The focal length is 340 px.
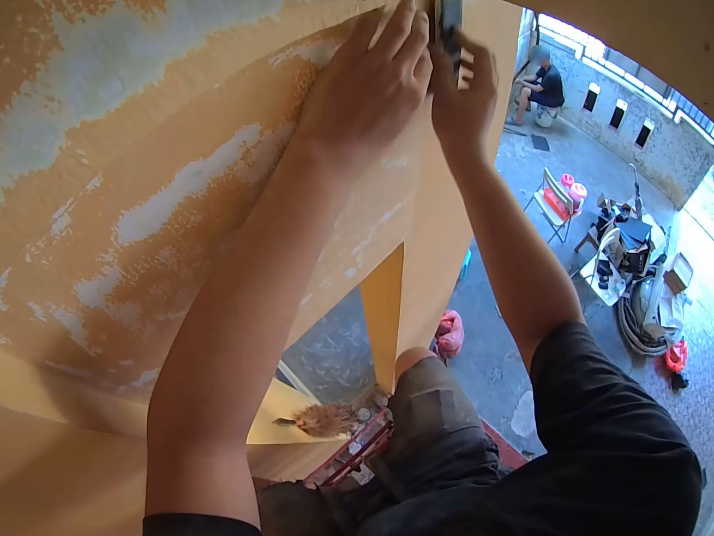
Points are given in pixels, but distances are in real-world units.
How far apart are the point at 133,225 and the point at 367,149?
17.6 cm

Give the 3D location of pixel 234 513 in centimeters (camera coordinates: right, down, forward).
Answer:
(-7.7, 17.3, 17.5)

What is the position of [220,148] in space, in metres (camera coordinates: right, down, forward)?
(-0.090, -0.080, 0.201)

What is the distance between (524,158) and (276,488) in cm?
417.7

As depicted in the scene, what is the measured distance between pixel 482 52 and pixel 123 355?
1.453 feet

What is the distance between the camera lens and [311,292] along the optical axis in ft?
1.388

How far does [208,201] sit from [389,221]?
283mm

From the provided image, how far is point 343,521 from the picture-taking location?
17.54 inches

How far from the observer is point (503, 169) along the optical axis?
11.481 ft

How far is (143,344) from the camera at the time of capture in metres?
0.251

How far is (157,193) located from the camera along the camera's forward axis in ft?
0.601

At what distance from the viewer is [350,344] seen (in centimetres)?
268.4

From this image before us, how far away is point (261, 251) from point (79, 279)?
13.3cm

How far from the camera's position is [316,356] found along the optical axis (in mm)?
2659

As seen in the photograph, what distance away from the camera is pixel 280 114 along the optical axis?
0.720 ft

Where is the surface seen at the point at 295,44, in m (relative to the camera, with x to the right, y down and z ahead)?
(-0.037, -0.151, 0.188)

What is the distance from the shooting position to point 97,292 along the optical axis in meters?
0.185
